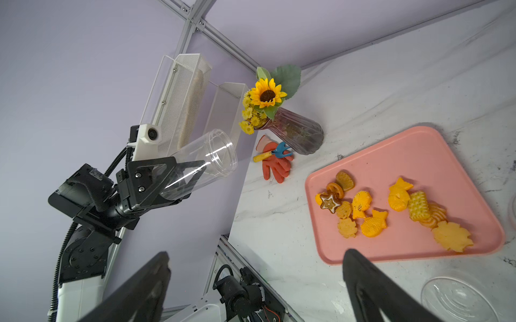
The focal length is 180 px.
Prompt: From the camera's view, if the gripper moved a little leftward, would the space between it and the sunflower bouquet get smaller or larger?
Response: Larger.

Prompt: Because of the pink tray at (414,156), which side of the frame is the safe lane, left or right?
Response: Left.

